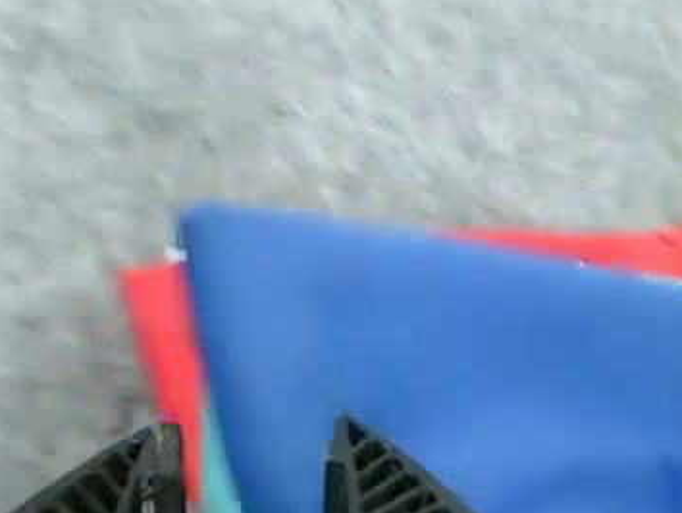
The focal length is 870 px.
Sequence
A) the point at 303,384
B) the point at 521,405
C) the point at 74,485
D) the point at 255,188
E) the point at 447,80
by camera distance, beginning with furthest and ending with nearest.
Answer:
the point at 447,80
the point at 255,188
the point at 521,405
the point at 303,384
the point at 74,485

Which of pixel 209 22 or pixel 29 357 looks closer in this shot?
pixel 29 357

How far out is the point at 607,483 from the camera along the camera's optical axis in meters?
0.185

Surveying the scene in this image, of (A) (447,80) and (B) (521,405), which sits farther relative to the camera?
(A) (447,80)

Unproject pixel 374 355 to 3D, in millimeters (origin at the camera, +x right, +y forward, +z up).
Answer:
(6, 161, -18)

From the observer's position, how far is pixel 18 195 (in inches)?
7.11

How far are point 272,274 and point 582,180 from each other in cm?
16.0

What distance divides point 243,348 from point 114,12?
4.22 inches

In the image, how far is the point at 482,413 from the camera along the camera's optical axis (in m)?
0.172

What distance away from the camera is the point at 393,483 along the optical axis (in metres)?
0.117

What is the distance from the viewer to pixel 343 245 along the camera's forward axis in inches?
6.40

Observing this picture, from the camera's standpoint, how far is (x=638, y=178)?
306 millimetres

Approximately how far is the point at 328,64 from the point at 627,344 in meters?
0.110

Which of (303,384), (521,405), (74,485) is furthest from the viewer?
(521,405)

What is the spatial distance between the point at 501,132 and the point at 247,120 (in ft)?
0.291

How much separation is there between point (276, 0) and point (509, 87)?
83mm

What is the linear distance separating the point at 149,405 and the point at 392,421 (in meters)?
0.053

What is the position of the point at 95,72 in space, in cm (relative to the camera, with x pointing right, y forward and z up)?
(-5.8, 20.4, 4.4)

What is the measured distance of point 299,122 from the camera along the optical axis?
0.232m

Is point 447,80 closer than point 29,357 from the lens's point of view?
No

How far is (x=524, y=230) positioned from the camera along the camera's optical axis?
26.0 cm

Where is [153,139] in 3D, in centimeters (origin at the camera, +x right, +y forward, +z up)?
(-4.4, 20.5, 2.8)

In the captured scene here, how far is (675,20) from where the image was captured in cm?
35.5
